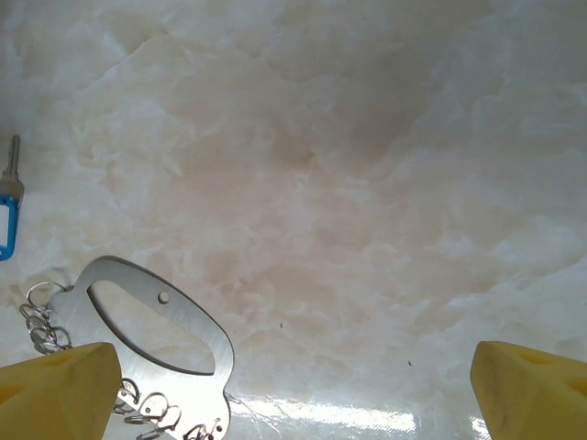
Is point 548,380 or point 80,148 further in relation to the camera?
point 80,148

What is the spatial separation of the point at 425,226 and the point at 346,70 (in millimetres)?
99

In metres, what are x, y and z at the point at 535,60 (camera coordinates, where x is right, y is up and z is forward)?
(0.124, 0.084, 0.183)

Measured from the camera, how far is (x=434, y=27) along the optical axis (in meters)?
0.20

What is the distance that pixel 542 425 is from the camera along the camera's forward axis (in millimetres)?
69

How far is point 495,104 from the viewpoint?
0.616 feet

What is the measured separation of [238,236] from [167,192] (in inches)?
2.24

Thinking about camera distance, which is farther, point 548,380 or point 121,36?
point 121,36

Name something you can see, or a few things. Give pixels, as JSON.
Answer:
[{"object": "keyring", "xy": [183, 318]}]

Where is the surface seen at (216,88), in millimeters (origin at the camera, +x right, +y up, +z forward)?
(-48, 85, 225)

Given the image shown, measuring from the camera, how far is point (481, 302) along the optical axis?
18.9cm

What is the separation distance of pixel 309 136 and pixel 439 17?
0.09 m

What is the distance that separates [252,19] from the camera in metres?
0.22

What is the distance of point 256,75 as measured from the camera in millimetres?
219

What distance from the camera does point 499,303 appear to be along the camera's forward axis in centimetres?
18.7

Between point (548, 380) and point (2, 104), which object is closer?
point (548, 380)

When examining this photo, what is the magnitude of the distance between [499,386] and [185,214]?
193mm

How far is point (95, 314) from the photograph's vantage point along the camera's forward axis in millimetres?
246
